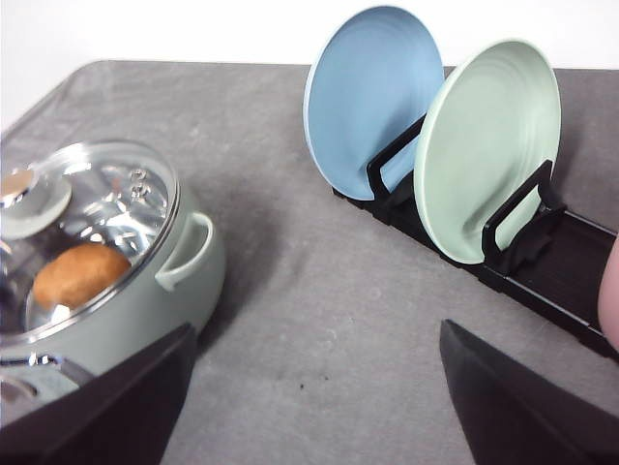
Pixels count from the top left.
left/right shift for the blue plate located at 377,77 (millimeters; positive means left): -67
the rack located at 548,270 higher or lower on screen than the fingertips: higher
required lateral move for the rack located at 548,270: right
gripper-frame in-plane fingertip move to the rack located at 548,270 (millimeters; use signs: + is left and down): [-225, 118]
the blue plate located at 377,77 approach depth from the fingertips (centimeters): 41.3
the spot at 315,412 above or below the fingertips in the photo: below
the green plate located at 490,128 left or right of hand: right
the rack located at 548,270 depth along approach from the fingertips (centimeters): 27.9
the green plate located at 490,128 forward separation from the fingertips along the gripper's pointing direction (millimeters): 321
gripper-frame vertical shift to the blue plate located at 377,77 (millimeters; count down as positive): -56
